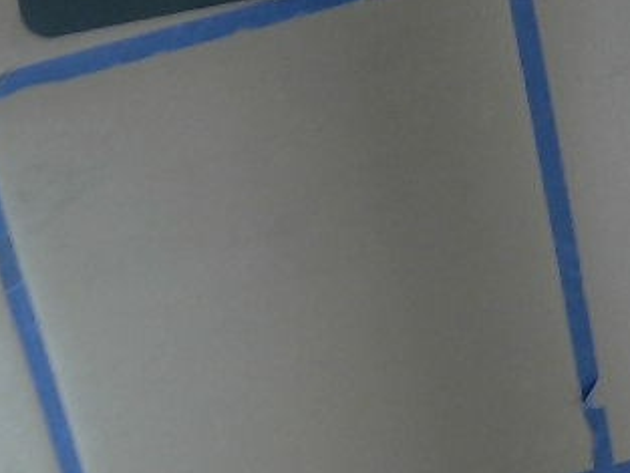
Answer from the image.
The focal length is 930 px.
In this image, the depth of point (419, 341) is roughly 42.1 cm.
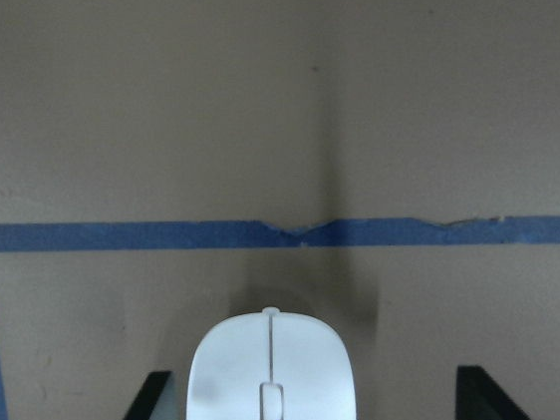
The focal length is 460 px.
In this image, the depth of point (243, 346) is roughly 15.2 cm.
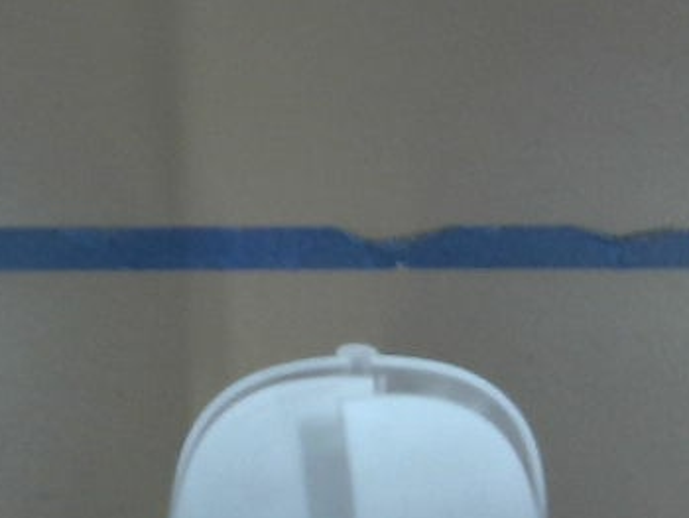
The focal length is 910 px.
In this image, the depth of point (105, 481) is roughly 21.5 cm.
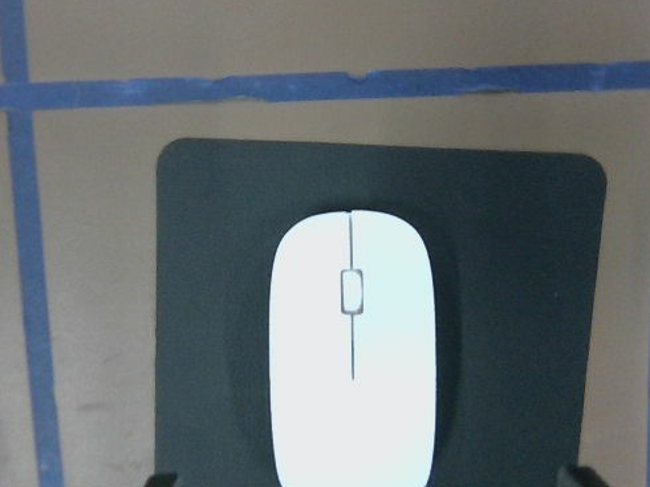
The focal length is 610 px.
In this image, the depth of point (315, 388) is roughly 21.5 cm.
